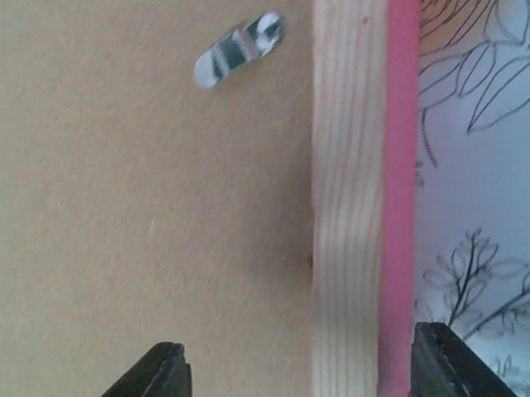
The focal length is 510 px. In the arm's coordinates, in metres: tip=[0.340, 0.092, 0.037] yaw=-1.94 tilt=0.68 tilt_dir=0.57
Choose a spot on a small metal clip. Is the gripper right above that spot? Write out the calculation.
Small metal clip: pixel (253, 39)
Where the gripper would land: (314, 346)
Gap right in the picture ≈ -0.016 m
Gap up in the picture ≈ 0.067 m
Picture right, in the arm's axes = (cos(yaw), sin(yaw)) = (cos(-1.94), sin(-1.94)) = (-0.361, -0.933)
Picture up, in the arm's axes = (-sin(yaw), cos(yaw)) = (0.933, -0.361)
Move = gap right · picture right + gap up · picture up = -0.016 · (-0.361, -0.933) + 0.067 · (0.933, -0.361) = (0.068, -0.009) m
Target = tip + move = (0.340, 0.092) + (0.068, -0.009) = (0.408, 0.083) m
Distance to move = √(0.068² + (-0.009)²) = 0.069 m
Lined up (within 0.02 m)? 0.069 ≥ 0.02, so no
